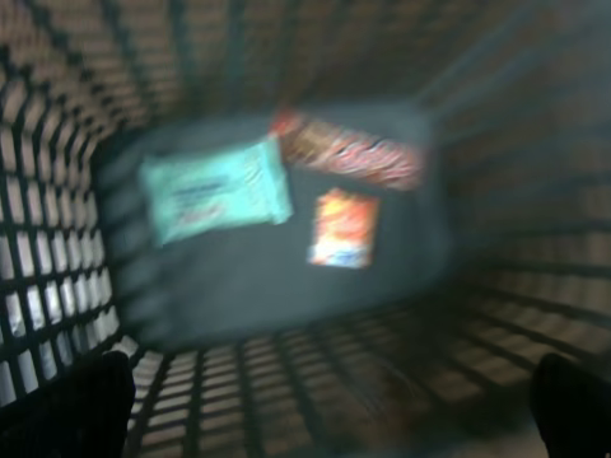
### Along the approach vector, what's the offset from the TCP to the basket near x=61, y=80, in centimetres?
23 centimetres

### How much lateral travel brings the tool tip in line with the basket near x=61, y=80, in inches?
left 7 inches

